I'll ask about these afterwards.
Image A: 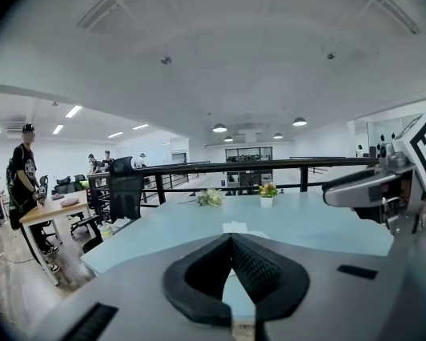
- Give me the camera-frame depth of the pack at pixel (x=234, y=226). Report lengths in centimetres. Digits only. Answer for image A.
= 37
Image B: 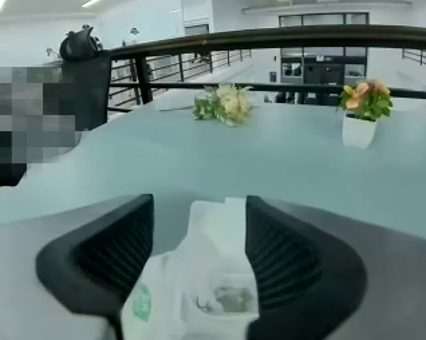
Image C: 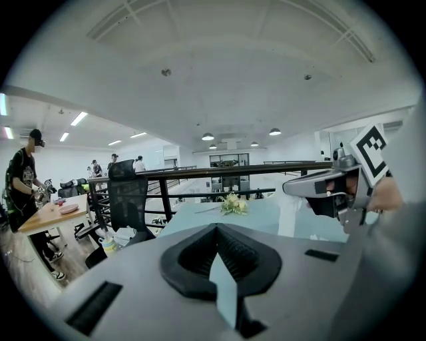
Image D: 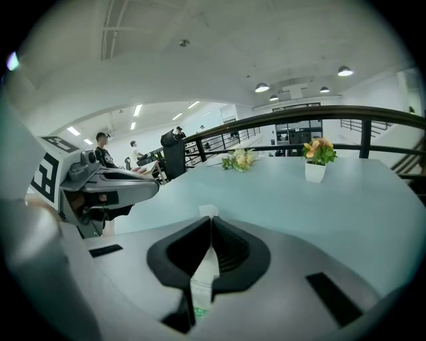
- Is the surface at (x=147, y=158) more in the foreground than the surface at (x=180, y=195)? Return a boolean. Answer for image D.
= false
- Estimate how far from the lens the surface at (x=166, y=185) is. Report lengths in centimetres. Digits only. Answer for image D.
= 57
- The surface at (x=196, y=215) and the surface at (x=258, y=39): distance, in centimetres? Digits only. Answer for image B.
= 68
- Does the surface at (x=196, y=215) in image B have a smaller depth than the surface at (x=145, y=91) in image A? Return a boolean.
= true
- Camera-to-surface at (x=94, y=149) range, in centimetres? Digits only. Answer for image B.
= 48
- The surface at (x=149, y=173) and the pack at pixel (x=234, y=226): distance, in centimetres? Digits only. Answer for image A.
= 109
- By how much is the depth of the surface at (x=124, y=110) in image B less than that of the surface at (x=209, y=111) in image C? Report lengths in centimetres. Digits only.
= 256
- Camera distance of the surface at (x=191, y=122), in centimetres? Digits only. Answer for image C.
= 447
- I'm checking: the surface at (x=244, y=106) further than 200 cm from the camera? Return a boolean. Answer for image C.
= true
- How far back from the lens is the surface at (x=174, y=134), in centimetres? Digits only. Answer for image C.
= 390
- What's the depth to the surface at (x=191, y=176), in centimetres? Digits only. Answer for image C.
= 84
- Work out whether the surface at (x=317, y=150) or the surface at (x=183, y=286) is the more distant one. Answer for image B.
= surface at (x=317, y=150)
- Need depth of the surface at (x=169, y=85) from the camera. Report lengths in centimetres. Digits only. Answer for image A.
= 308
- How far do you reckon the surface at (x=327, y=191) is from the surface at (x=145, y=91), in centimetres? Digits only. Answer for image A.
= 348
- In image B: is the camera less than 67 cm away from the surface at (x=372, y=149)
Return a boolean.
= true
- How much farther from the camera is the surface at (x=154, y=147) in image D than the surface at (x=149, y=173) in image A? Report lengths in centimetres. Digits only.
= 379
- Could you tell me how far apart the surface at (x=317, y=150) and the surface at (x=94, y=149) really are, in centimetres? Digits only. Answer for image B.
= 53
